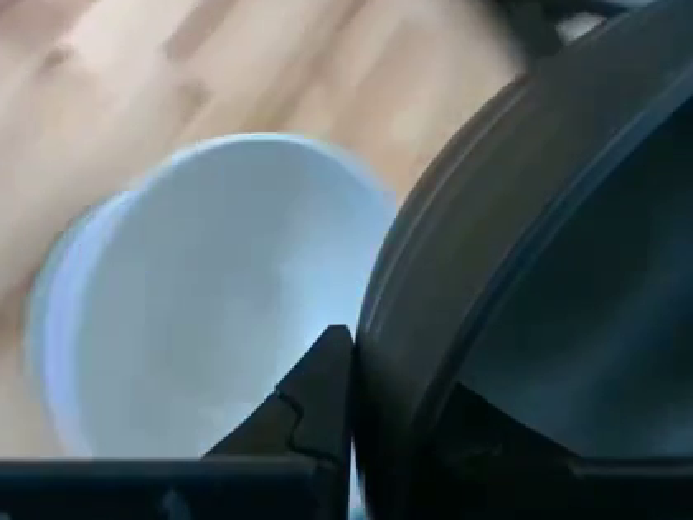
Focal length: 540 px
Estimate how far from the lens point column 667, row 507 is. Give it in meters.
0.037 meters.
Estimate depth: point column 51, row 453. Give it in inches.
11.9 inches.
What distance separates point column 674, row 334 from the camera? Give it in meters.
0.144 meters.
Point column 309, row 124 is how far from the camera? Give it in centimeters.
41.4 centimeters.
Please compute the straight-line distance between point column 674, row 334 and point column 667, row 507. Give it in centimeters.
12.5 centimeters.
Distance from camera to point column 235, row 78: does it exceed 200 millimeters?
Yes.
